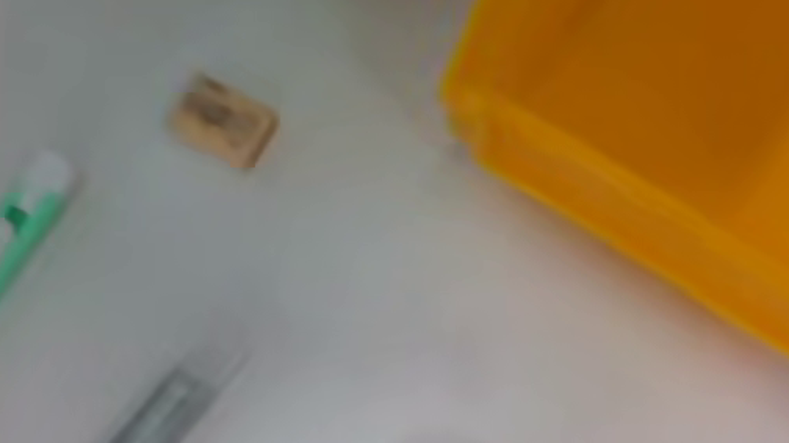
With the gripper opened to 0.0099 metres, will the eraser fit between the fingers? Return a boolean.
false
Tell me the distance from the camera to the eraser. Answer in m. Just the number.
0.321
